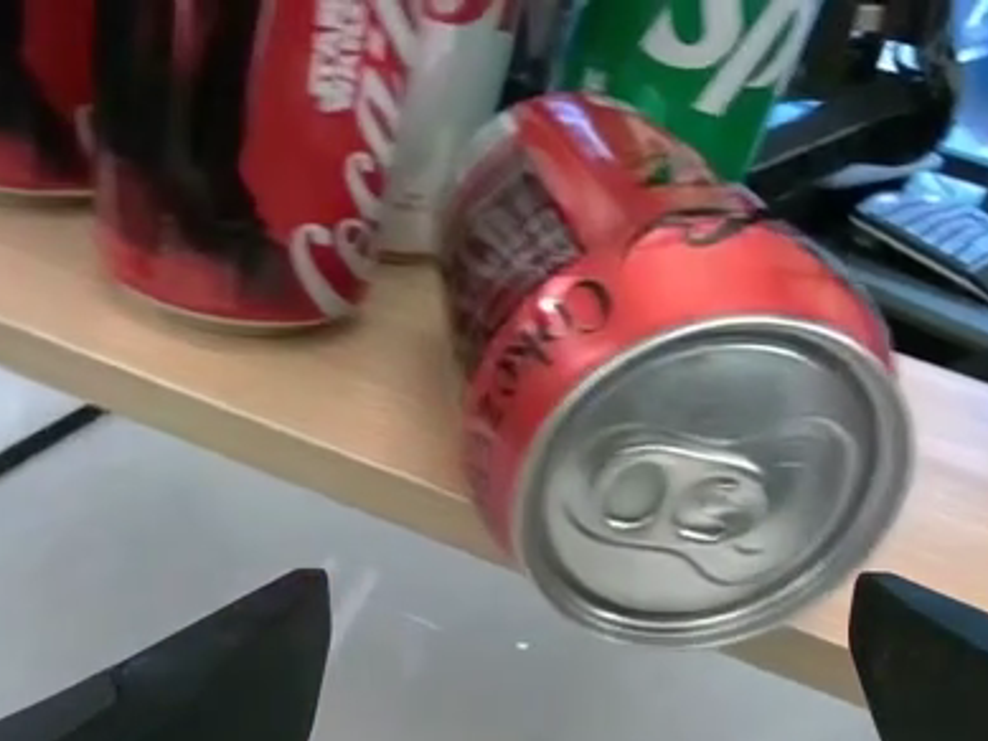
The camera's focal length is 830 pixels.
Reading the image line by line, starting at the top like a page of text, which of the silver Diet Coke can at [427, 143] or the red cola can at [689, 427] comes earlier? the silver Diet Coke can
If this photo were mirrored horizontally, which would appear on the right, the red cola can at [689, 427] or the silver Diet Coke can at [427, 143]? the silver Diet Coke can
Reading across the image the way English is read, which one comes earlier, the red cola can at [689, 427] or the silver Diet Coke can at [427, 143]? the silver Diet Coke can
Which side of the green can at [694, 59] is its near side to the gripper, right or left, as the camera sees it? left
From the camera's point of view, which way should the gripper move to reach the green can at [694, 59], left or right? right
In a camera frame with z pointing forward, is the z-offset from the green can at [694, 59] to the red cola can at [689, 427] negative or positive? negative
